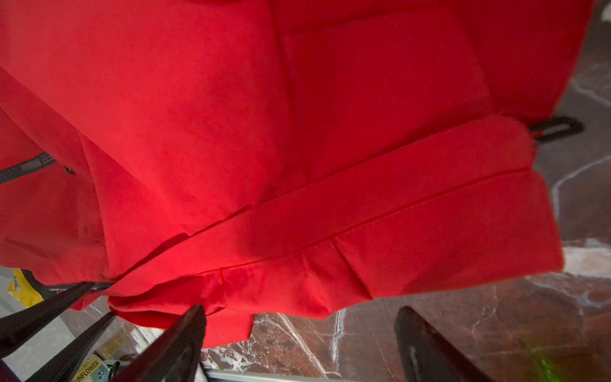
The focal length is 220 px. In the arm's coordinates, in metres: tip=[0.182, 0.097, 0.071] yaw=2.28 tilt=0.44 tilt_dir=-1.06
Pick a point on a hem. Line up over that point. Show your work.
Hem: at (298, 290)
Where the gripper would land: (303, 298)
Error right in the picture ≈ -0.003 m
Error up in the picture ≈ 0.004 m
Picture right, in the arm's axes = (cos(yaw), sin(yaw)) = (cos(2.28), sin(2.28)) = (-0.651, 0.759)
Picture up, in the arm's axes = (-sin(yaw), cos(yaw)) = (-0.759, -0.651)
Move = error right × picture right + error up × picture up = -0.003 × (-0.651, 0.759) + 0.004 × (-0.759, -0.651) = (-0.001, -0.005) m
Goal = tip + move = (0.182, 0.097) + (-0.001, -0.005) = (0.181, 0.092) m
Distance to move = √((-0.001)² + (-0.005)²) = 0.005 m
Lined up to begin with (within 0.02 m)? 0.005 < 0.02, so yes
